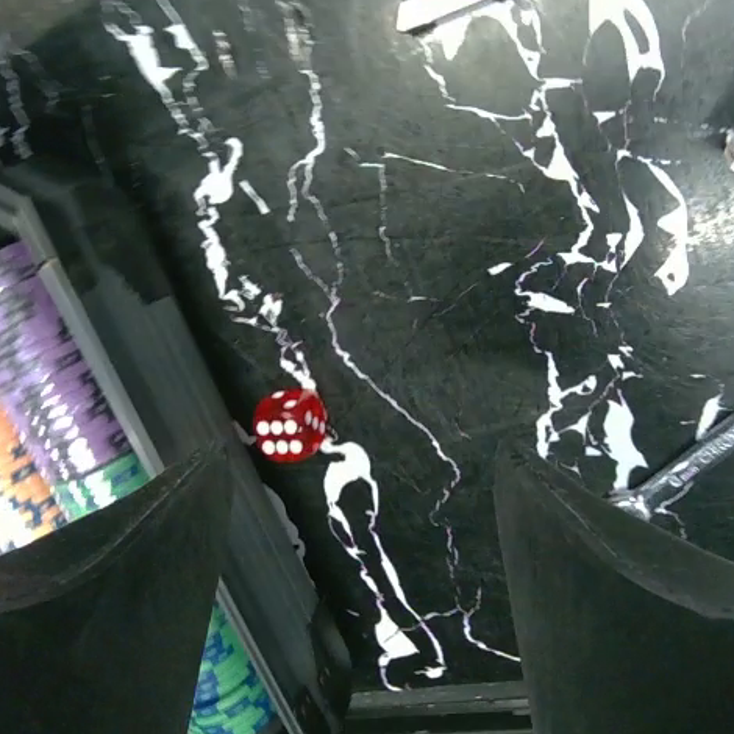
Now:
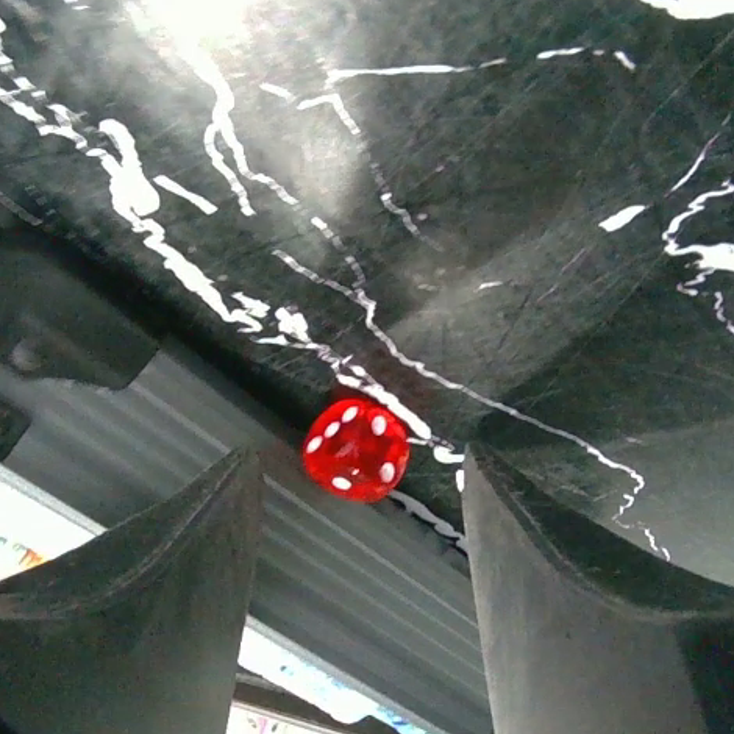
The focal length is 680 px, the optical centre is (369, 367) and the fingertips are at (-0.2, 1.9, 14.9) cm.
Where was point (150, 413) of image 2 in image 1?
[157, 328]
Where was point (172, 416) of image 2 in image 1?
[168, 338]
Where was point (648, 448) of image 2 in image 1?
[471, 442]
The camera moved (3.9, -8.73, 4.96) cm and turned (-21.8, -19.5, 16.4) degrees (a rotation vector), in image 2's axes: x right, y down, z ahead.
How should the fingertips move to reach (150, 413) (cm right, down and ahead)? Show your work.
In image 1: (157, 328)
Lens distortion: small
Corrected for the turn = (157, 328) rotated by (21.8, 19.5, -16.4) degrees = (346, 92)
Parallax in y = 92 - 413 = -321 px
Pixels from centre = 92 - 367 = -275 px
Depth = (focal length * move down - pixels from centre * move ahead) / parallax = (680 * (-8.73) - (-275) * 4.96) / (-321) = (-5936.4 - (-1364)) / (-321) = -4572.4 / (-321) = 14.2 cm
Right of the camera = (x - centre x) * depth / focal length = (150 - 369) * 14.2 / 680 = -4.6 cm
Down from the camera = (y - centre y) * depth / focal length = (413 - 367) * 14.2 / 680 = 1.0 cm
From the fingertips = (right, down, depth) - fingertips = (-4.6, 1.0, 14.2) - (-0.2, 1.9, 14.9) = (-4.4, -0.9, -0.7) cm
If I closed now, would that point be between the fingertips? maybe
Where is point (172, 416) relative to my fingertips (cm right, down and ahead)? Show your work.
In image 1: (168, 338)
Lens distortion: small
Corrected for the turn = (168, 338) rotated by (21.8, 19.5, -16.4) degrees = (360, 99)
Parallax in y = 99 - 416 = -317 px
Pixels from centre = 99 - 367 = -268 px
Depth = (focal length * move down - pixels from centre * move ahead) / parallax = (680 * (-8.73) - (-268) * 4.96) / (-317) = (-5936.4 - (-1329.28)) / (-317) = -4607.12 / (-317) = 14.5 cm
Right of the camera = (x - centre x) * depth / focal length = (172 - 369) * 14.5 / 680 = -4.2 cm
Down from the camera = (y - centre y) * depth / focal length = (416 - 367) * 14.5 / 680 = 1.0 cm
From the fingertips = (right, down, depth) - fingertips = (-4.2, 1.0, 14.5) - (-0.2, 1.9, 14.9) = (-4.0, -0.9, -0.4) cm
If I closed now, would that point be between the fingertips? maybe
